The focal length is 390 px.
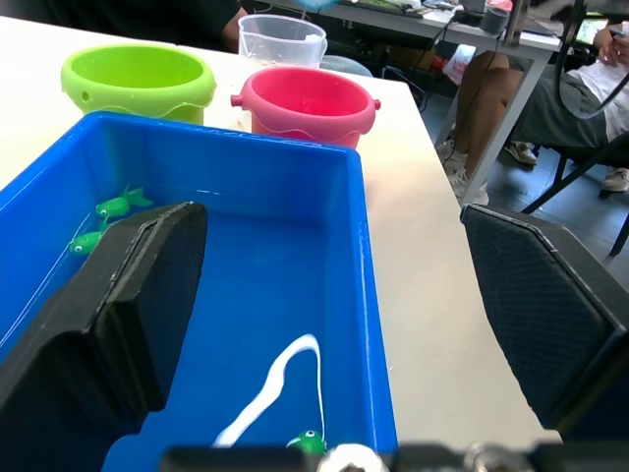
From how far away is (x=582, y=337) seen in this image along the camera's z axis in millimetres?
60

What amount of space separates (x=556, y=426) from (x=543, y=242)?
0.03 metres

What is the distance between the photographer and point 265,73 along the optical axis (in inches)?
13.92

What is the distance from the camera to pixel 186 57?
1.140ft

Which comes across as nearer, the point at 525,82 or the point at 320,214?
the point at 320,214

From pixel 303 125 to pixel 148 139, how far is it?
114 millimetres

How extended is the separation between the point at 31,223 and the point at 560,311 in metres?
0.24

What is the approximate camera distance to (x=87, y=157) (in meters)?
0.26

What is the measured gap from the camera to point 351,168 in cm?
26.4

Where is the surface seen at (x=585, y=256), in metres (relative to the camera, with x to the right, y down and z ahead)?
(0.048, 0.004, 0.067)

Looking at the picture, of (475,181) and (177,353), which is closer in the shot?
(177,353)

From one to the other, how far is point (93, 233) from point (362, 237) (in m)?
0.18

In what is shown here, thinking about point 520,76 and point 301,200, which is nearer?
point 301,200

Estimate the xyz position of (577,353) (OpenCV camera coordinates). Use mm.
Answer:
(43, 19, 61)

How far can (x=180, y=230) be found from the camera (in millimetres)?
77

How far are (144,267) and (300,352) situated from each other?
17.5 cm

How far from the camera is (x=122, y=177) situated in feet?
0.95

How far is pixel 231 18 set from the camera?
0.88 meters

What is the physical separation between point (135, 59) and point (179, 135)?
0.437 ft

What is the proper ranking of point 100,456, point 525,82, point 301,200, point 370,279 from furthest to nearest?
1. point 525,82
2. point 301,200
3. point 370,279
4. point 100,456

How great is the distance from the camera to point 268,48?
0.48m

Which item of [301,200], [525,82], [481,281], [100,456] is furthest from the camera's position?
[525,82]

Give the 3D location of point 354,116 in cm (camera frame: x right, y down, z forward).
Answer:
(3.3, -9.6, 31.0)
